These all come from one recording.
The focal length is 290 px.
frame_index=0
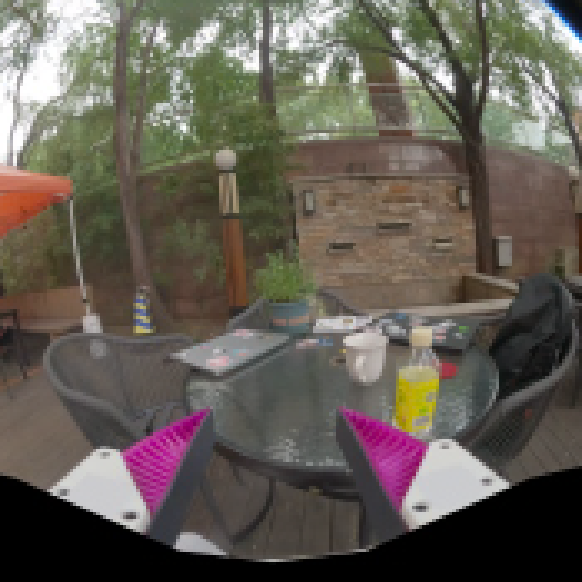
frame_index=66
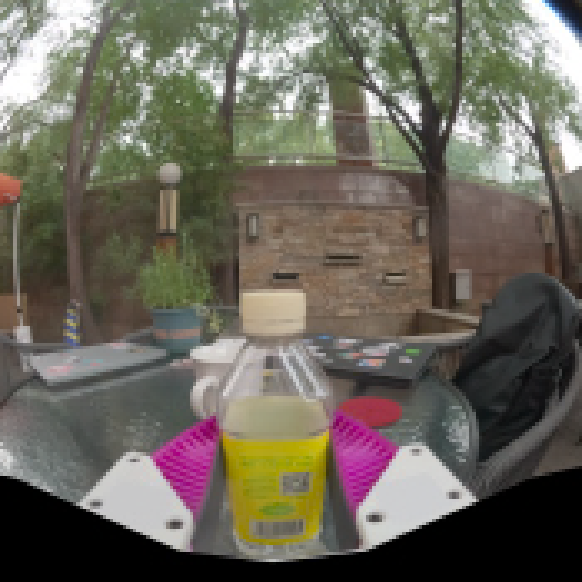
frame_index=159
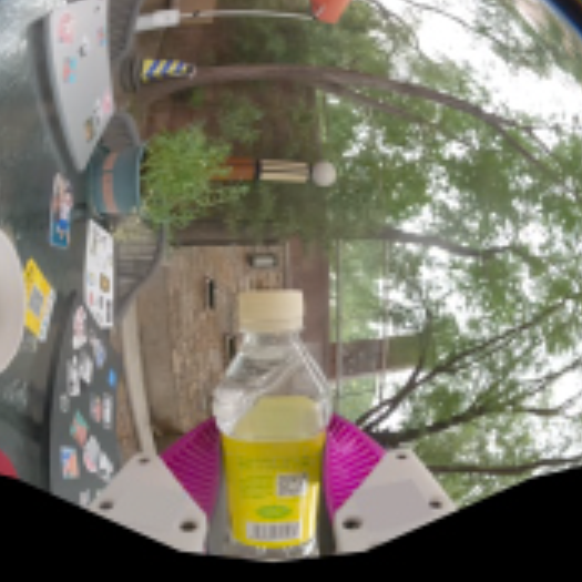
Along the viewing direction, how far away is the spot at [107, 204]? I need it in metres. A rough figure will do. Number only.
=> 0.4
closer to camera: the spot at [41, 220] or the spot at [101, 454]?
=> spot at [41, 220]
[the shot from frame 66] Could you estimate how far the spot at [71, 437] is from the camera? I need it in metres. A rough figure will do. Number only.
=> 0.2
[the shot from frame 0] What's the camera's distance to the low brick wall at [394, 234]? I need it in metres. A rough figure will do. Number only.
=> 3.5
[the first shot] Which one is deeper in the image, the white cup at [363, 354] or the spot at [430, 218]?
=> spot at [430, 218]
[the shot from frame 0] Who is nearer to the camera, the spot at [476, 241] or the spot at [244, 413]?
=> spot at [244, 413]
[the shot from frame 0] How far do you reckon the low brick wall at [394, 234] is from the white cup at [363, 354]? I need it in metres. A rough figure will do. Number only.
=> 3.3
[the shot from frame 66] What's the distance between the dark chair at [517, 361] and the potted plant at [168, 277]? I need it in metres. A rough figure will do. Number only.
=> 0.8
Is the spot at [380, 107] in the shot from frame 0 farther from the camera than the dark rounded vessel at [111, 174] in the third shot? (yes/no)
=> Yes
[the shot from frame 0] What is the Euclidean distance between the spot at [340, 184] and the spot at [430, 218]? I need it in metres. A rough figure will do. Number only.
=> 1.3
